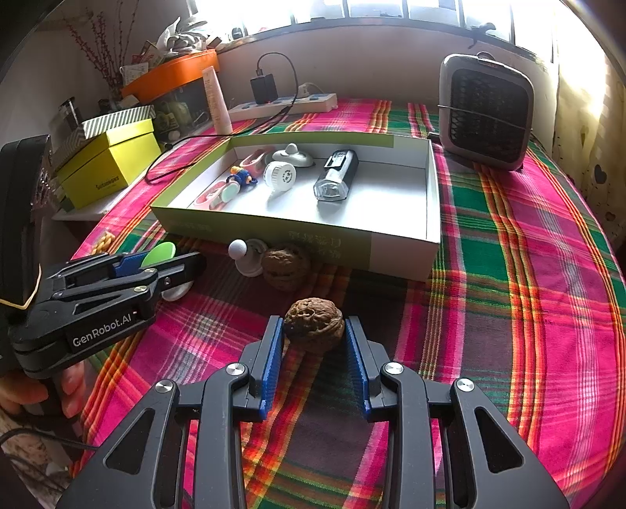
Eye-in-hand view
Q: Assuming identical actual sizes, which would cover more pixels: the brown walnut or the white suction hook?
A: The brown walnut
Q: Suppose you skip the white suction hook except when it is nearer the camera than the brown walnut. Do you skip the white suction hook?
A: Yes
